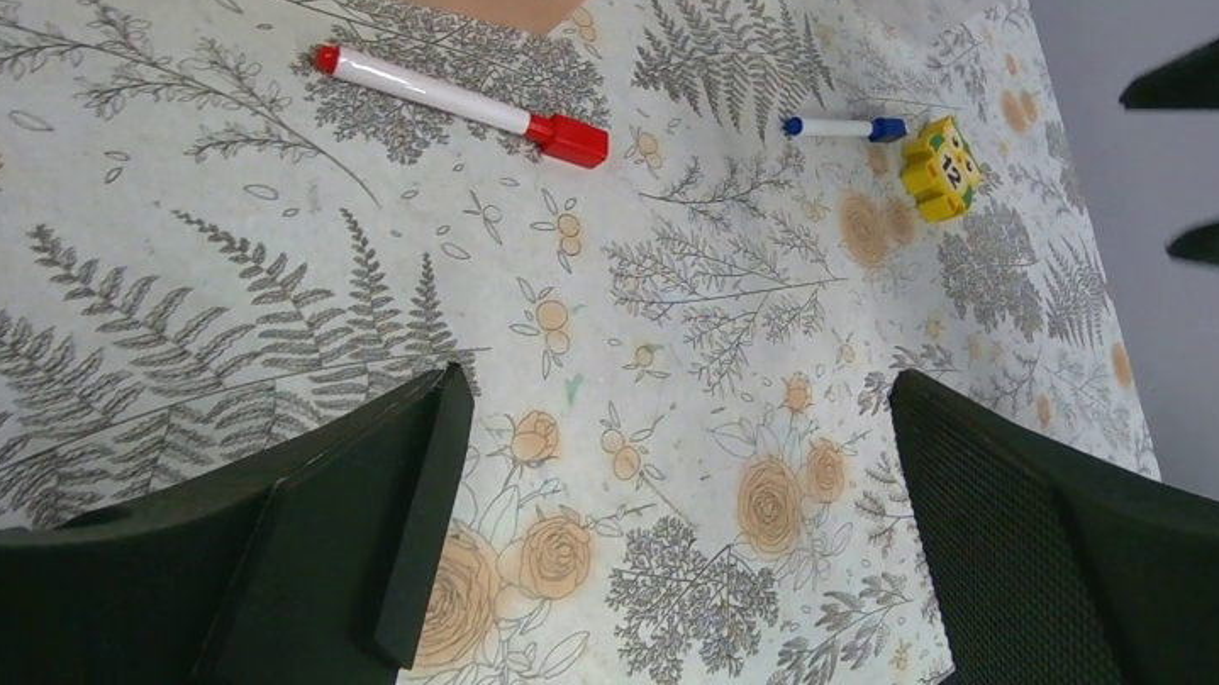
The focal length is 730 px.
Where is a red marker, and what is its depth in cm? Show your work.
Location: (570, 141)
Opposite edges: (315, 60), (608, 152)
Span in the image = sqrt((608 - 315)^2 + (152 - 60)^2) = 307 px
Actual span: about 10.4 cm
Distance = focal length * actual span / span in the image = 730 * 10.4 / 307 = 24.7 cm
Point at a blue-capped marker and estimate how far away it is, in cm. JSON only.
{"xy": [885, 129], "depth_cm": 43.3}
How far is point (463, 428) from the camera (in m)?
0.15
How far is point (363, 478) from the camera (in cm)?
10.1
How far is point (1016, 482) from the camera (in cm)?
9.2
